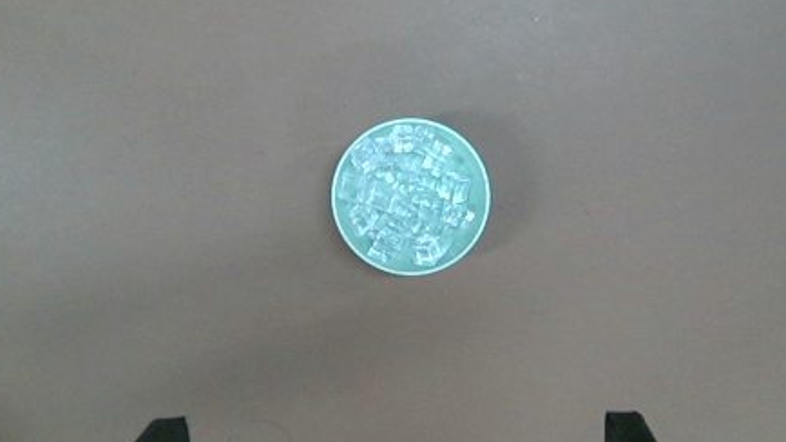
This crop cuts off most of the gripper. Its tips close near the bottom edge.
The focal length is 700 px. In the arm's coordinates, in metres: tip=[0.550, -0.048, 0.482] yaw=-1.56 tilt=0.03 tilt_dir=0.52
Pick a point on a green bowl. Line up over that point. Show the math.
Green bowl: at (464, 236)
Going straight down, the gripper lands at: (437, 194)
Offset right in the picture ~ 0.024 m
Offset up in the picture ~ -0.036 m
Picture right, in the arm's axes = (cos(yaw), sin(yaw)) = (cos(-1.56), sin(-1.56)) = (0.011, -1.000)
Picture up, in the arm's axes = (-sin(yaw), cos(yaw)) = (1.000, 0.011)
Move = offset right * picture right + offset up * picture up = 0.024 * (0.011, -1.000) + (-0.036) * (1.000, 0.011) = (-0.036, -0.024) m
New position = tip + move = (0.550, -0.048) + (-0.036, -0.024) = (0.514, -0.072) m
Distance to move = sqrt((-0.036)**2 + (-0.024)**2) = 0.043 m
Lined up before the move (within 0.02 m)? 0.043 >= 0.02, so no
